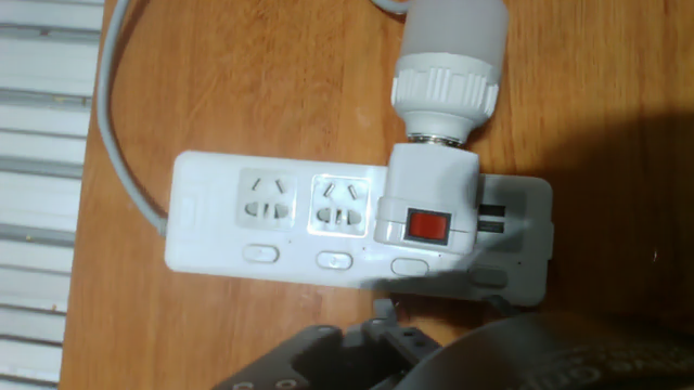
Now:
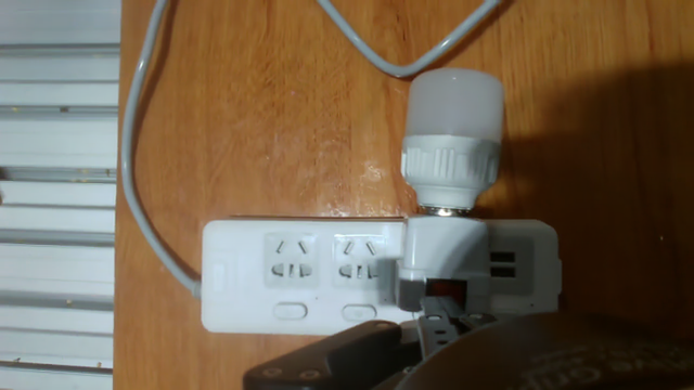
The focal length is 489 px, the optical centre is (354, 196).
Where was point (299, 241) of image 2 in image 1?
[277, 179]
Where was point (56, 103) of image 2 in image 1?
[37, 23]
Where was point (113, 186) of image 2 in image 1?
[87, 115]
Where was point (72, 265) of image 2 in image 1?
[35, 195]
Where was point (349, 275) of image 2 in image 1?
[327, 220]
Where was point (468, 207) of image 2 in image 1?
[461, 140]
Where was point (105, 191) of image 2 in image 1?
[79, 119]
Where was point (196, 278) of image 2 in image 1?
[164, 215]
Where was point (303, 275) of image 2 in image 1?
[277, 216]
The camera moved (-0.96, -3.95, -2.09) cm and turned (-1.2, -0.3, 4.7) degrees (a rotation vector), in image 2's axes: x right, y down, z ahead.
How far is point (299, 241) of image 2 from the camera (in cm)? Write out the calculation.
Same point in image 1: (277, 179)
Lens distortion: small
With the camera's turn undone = (277, 179) rotated by (1.2, 0.3, -4.7) degrees = (278, 175)
Shift in y = 175 − 241 = -66 px
Pixels from centre = 175 − 196 = -21 px
Depth = (focal length × move down − pixels from centre × move ahead) ÷ shift = (489 × (-3.95) − (-21) × (-2.09)) ÷ (-66) = (-1931.55 − 43.89) ÷ (-66) = -1975.44 ÷ (-66) = 29.9 cm
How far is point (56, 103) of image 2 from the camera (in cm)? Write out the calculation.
Same point in image 1: (37, 23)
Lens distortion: small
With the camera's turn undone = (37, 23) rotated by (1.2, 0.3, -4.7) degrees = (25, 39)
Shift in y = 39 − 103 = -64 px
Pixels from centre = 39 − 196 = -157 px
Depth = (focal length × move down − pixels from centre × move ahead) ÷ shift = (489 × (-3.95) − (-157) × (-2.09)) ÷ (-64) = (-1931.55 − 328.13) ÷ (-64) = -2259.68 ÷ (-64) = 35.3 cm
